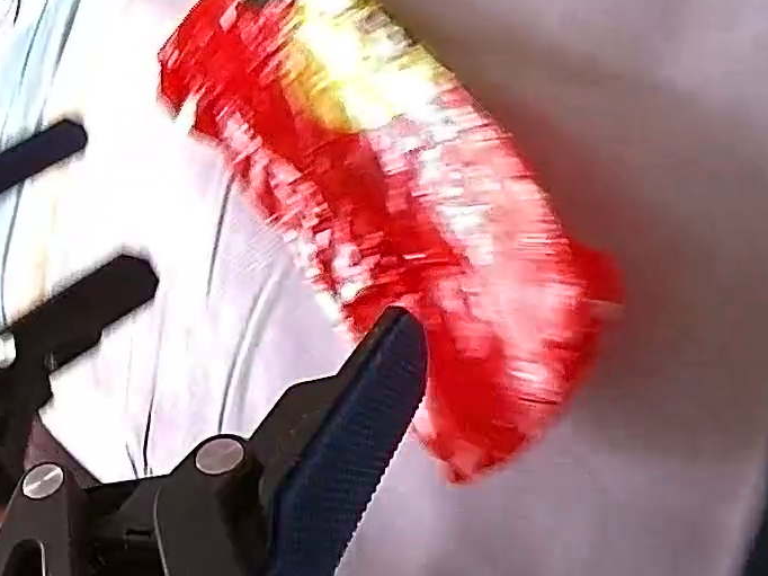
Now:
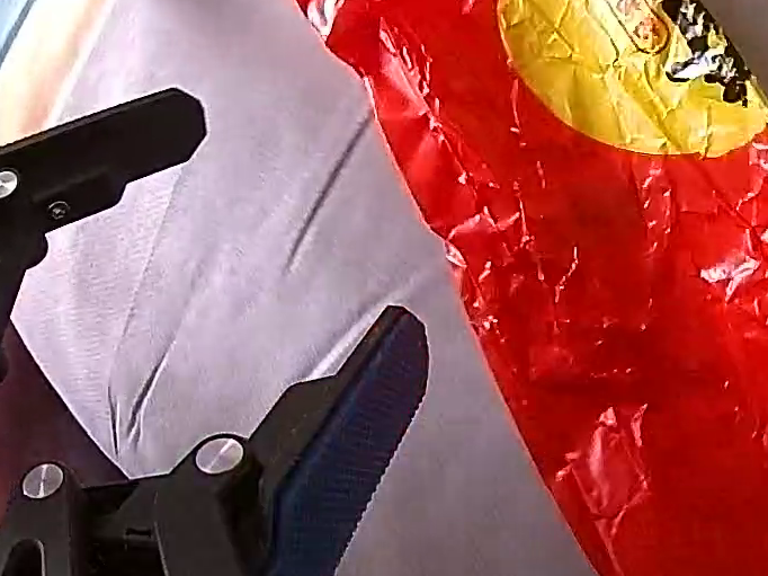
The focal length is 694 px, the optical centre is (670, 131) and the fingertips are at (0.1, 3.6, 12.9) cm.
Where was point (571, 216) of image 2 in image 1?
[334, 180]
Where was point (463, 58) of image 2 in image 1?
[267, 111]
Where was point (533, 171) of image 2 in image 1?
[309, 161]
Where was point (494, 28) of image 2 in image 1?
[282, 87]
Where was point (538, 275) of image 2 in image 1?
[337, 232]
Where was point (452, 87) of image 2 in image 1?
[264, 130]
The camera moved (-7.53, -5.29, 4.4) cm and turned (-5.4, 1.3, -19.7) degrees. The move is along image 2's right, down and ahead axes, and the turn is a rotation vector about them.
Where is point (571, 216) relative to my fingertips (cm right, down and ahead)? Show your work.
In image 1: (334, 180)
Lens distortion: too large to triangulate
Depth by eye: about 13.4 cm
Right of the camera = (x - centre x) * depth / focal length = (571 - 670) * 13.4 / 694 = -1.9 cm
Down from the camera = (y - centre y) * depth / focal length = (216 - 131) * 13.4 / 694 = 1.6 cm
From the fingertips = (right, down, depth) - fingertips = (-1.9, 1.6, 13.4) - (0.1, 3.6, 12.9) = (-2.0, -2.0, 0.5) cm
Between the fingers? maybe
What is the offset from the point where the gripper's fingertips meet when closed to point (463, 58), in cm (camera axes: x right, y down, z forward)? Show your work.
In image 1: (267, 111)
Lens distortion: too large to triangulate
Depth by eye: about 14.2 cm
Right of the camera: about -4.4 cm
Down from the camera: about -1.6 cm
From the fingertips = (right, down, depth) - fingertips = (-4.4, -1.6, 14.2) - (0.1, 3.6, 12.9) = (-4.5, -5.2, 1.3) cm
Between the fingers? no
